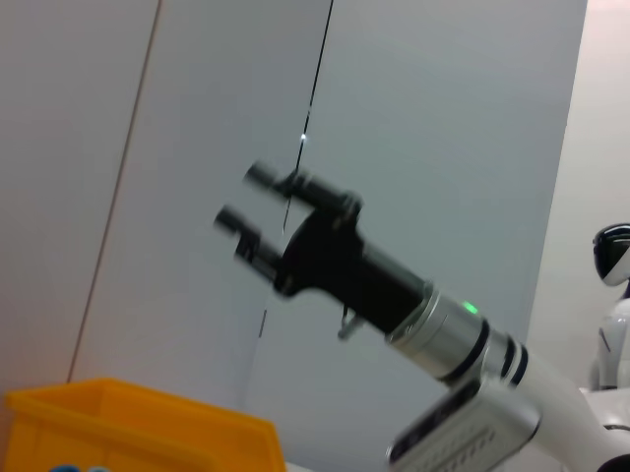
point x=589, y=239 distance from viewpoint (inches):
92
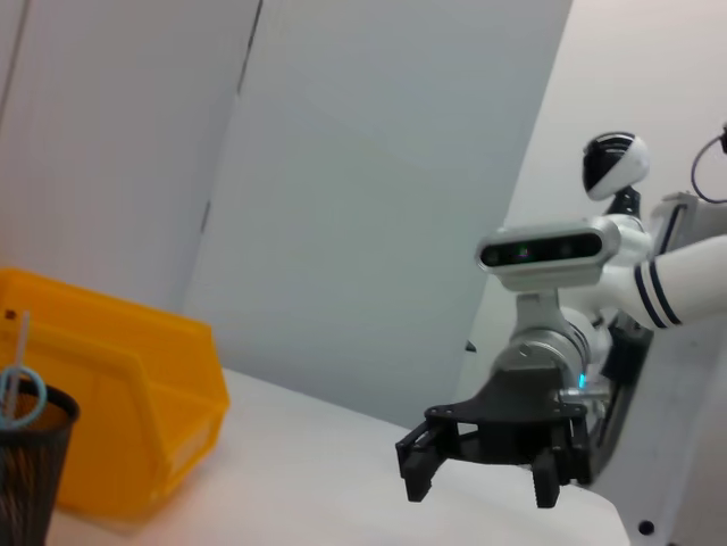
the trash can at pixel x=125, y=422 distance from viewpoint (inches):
18
